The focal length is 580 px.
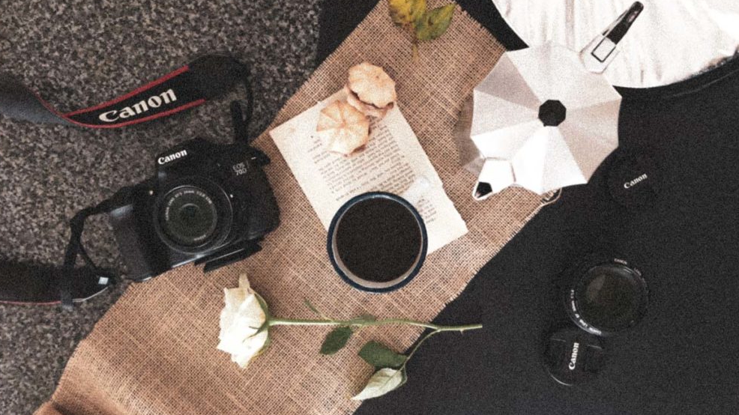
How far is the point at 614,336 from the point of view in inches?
23.6

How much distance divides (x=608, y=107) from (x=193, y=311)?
43 centimetres

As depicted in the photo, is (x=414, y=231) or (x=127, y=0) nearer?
(x=414, y=231)

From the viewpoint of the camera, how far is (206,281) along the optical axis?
1.94ft

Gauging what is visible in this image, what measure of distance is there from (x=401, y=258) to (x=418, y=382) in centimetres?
16

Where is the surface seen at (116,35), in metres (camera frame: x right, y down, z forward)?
(-0.27, -0.18, 0.62)

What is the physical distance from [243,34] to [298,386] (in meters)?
0.37

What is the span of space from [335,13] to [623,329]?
42cm

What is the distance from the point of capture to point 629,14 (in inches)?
17.9

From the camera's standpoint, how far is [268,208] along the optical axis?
551mm

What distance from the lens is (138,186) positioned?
545 mm

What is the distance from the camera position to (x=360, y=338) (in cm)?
59

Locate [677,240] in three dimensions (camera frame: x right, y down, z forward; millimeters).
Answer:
(315, 33, 590)

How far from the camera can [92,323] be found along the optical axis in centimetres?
62

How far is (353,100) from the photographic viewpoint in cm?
55

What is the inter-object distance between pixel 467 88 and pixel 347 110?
0.40 ft

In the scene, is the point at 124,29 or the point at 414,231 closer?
the point at 414,231

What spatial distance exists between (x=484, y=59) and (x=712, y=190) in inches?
10.6

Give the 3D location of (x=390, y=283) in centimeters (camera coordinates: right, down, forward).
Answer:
(2, 7, 53)

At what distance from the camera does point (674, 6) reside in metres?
0.49
